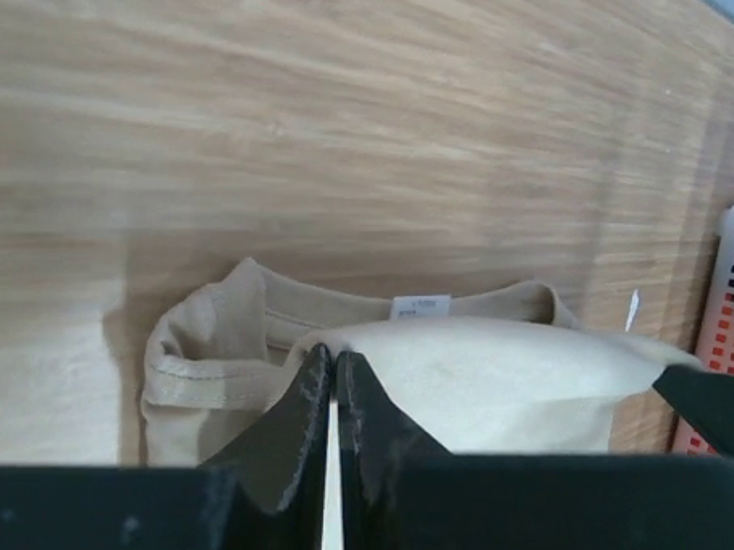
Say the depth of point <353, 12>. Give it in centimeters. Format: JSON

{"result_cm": 20.3}

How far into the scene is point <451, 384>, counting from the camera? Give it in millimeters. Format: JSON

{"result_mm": 218}

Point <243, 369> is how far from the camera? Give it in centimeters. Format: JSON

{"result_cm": 18.5}

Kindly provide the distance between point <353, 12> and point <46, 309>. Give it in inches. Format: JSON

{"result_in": 5.1}

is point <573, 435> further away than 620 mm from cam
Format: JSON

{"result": false}

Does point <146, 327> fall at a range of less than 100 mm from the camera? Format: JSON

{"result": false}

